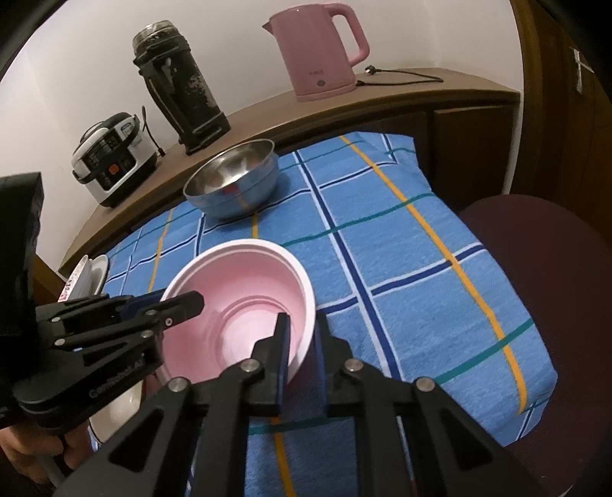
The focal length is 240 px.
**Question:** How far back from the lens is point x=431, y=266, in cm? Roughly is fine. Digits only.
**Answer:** 16

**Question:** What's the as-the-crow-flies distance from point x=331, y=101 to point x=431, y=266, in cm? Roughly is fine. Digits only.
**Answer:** 37

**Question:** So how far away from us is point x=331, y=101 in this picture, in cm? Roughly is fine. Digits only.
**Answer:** 36

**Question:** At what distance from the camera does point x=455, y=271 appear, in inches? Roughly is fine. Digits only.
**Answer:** 6

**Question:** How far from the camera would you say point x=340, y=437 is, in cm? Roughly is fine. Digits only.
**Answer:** 11

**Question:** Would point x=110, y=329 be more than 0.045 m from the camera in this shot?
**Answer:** yes

